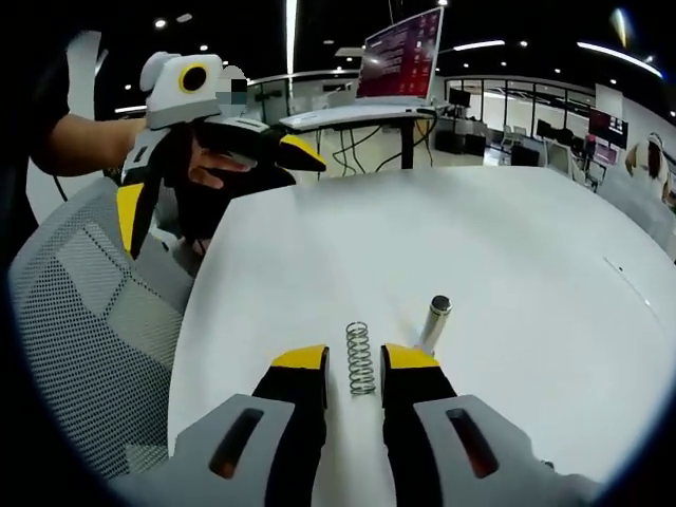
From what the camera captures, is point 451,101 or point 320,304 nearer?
point 320,304

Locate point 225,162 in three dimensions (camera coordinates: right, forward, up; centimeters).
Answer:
(-12.7, 19.8, 9.2)

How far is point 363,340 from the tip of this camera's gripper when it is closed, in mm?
28

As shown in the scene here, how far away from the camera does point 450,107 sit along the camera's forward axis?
12.900 ft

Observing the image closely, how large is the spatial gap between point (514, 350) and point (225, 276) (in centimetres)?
28.7

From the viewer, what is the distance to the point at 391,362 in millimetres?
85

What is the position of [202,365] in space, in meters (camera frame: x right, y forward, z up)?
(-0.114, 0.133, -0.092)

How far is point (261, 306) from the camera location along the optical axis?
186 mm

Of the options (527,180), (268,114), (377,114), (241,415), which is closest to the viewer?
(241,415)

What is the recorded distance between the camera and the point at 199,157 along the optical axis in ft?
0.596

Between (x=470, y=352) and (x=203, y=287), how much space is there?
10.27 inches

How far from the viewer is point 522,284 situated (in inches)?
6.91

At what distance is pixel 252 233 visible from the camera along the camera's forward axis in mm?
297

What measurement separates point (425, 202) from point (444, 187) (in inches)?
3.69

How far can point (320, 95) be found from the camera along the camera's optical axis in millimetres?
4526

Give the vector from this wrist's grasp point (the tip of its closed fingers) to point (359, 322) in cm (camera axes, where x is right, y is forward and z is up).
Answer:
(0.6, 4.2, 0.6)

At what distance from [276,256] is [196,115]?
0.175 metres

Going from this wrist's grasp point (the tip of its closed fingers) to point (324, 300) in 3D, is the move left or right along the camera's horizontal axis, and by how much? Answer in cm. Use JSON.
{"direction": "left", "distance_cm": 2.3}

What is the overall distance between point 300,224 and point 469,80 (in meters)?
6.794

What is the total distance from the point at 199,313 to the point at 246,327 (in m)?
0.062

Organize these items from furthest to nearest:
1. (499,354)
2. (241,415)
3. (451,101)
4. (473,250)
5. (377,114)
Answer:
(451,101), (377,114), (473,250), (499,354), (241,415)

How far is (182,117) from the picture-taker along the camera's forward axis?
5.03 inches

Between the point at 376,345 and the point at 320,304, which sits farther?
the point at 320,304

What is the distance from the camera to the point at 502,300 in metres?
0.165

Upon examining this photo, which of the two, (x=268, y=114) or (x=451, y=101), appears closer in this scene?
(x=451, y=101)

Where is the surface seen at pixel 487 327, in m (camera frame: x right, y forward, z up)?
(0.112, 0.146, -0.062)

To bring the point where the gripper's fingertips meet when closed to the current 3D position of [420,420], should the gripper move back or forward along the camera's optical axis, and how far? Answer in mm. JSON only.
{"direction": "back", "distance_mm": 76}
